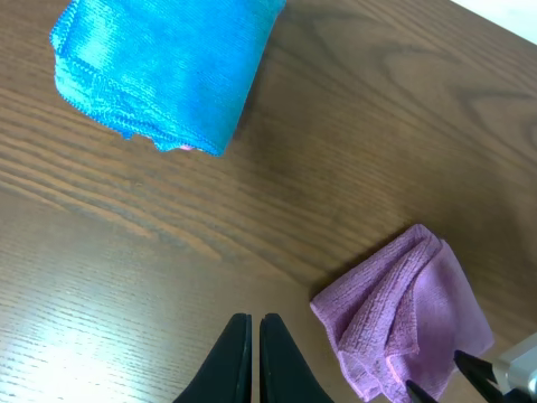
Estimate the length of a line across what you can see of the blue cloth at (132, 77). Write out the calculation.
True size ≈ 13.8 cm
Edges: (55, 77), (253, 77)
Size in the image = 253 − 55 = 198 px
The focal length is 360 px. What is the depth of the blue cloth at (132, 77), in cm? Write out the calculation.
Depth = focal length × true size / size in the image = 360 × 13.8 / 198 = 25.1 cm
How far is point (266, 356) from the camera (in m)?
0.069
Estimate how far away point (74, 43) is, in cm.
22.5
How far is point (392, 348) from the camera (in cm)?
30.5
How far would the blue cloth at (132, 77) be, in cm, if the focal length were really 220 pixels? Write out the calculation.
Depth = focal length × true size / size in the image = 220 × 13.8 / 198 = 15.3 cm
